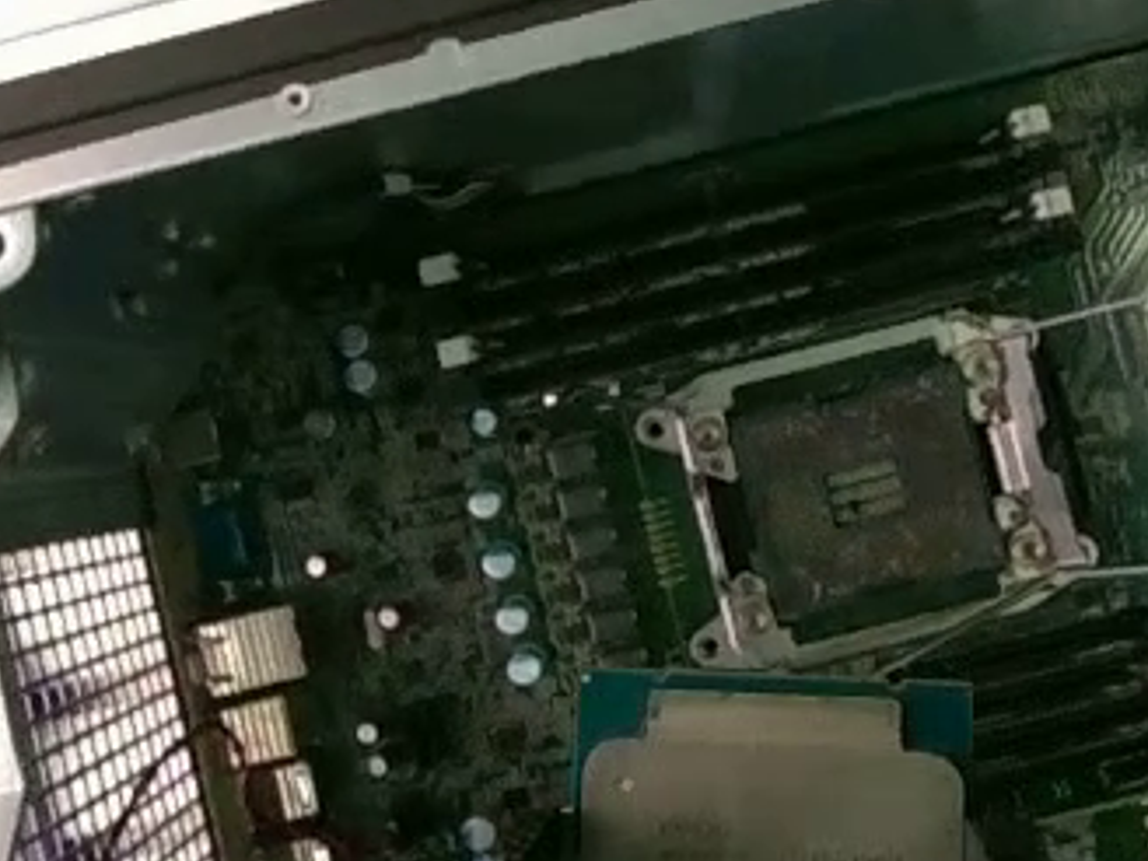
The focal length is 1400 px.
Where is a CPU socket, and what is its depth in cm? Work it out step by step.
Position in the image: (876, 488)
Edges: (706, 532), (1041, 444)
Apparent size = √((1041 - 706)² + (532 - 444)²) = 346 px
Actual size ≈ 8.4 cm
Depth = focal length × actual size / apparent size = 1400 × 8.4 / 346 = 34.0 cm
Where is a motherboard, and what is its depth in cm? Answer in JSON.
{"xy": [1016, 390], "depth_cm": 33.6}
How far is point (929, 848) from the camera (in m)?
0.15
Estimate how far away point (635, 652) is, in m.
0.34
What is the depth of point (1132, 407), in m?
0.35
